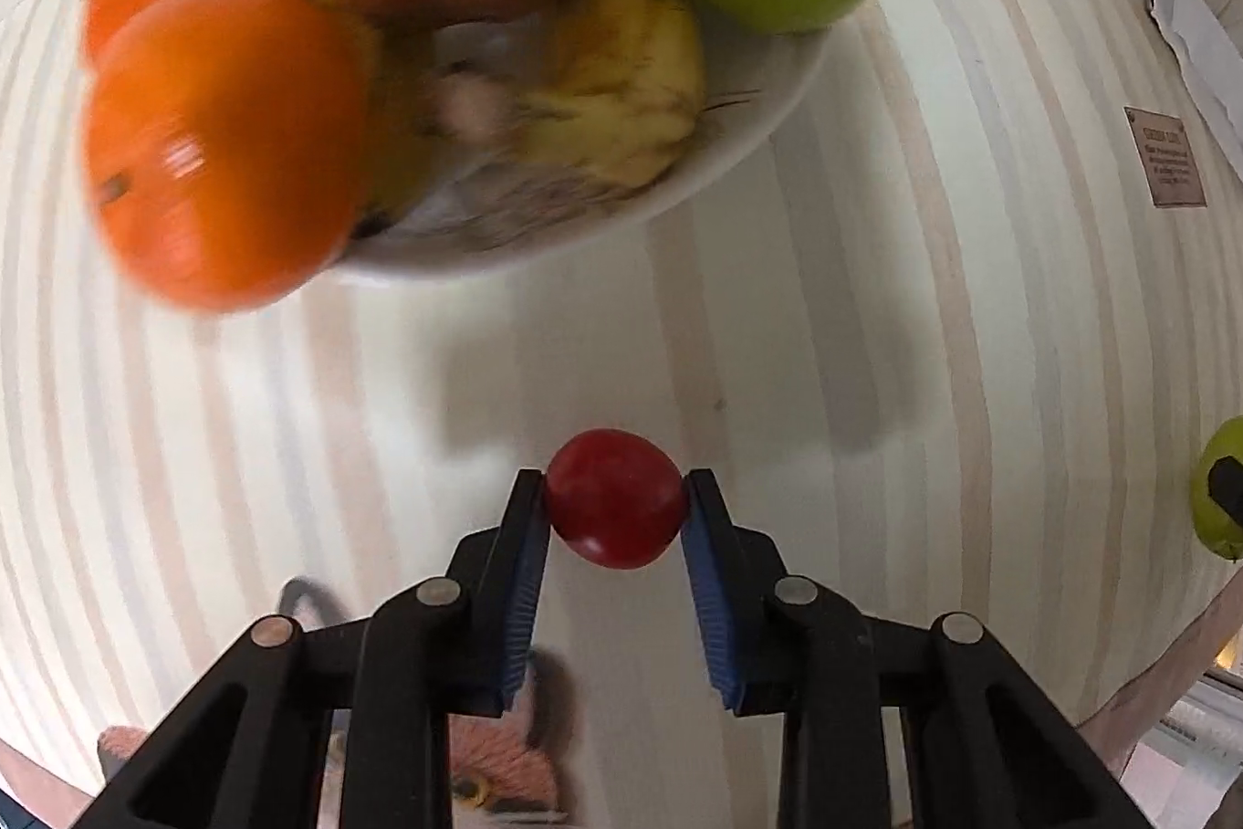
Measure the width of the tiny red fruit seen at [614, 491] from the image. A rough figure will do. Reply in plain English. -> In reality, the tiny red fruit seen at [614, 491] is 3 cm wide.
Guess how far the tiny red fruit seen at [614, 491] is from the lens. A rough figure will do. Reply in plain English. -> The tiny red fruit seen at [614, 491] lies at roughly 11 cm from the camera.
